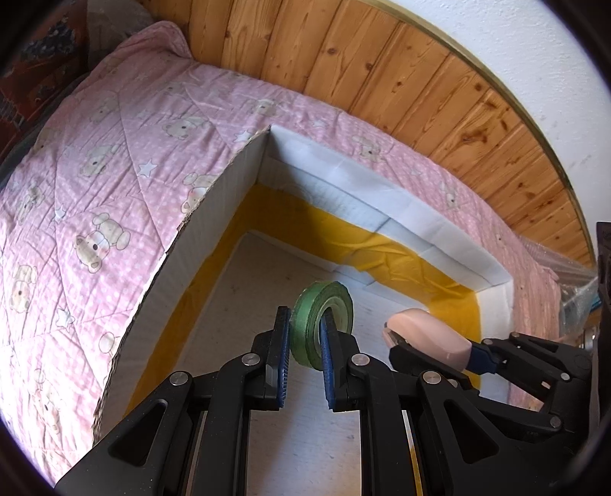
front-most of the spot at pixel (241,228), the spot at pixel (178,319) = the spot at pixel (178,319)
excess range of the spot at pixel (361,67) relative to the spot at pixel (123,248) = 4.7 inches
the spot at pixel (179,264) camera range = 3.4 inches
